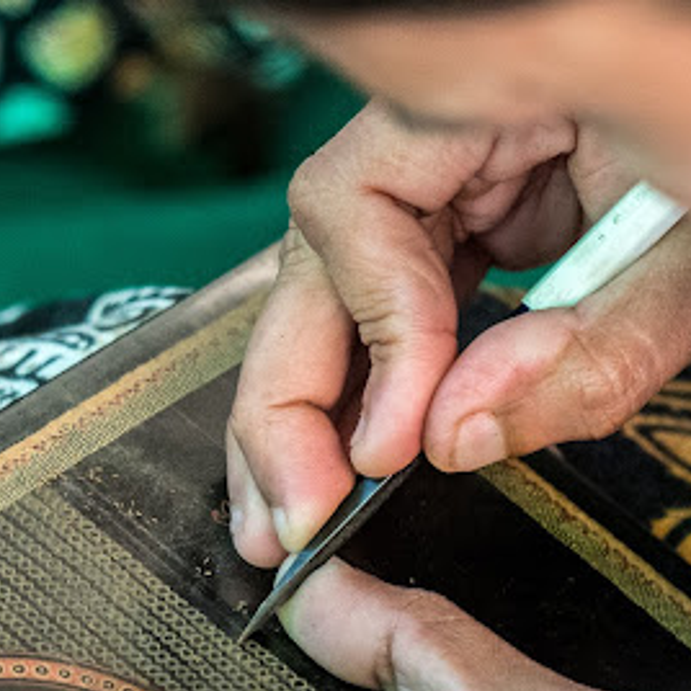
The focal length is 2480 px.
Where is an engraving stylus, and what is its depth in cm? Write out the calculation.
Location: (547, 292)
Edge pixels: (238, 638), (661, 194)
Span in the image = √((661 − 238)² + (638 − 194)²) = 613 px
Physical span ≈ 11.5 cm
Depth = focal length × physical span / span in the image = 2480 × 11.5 / 613 = 46.5 cm
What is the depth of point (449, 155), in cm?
48.2
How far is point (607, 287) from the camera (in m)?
0.47
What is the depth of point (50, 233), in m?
0.65
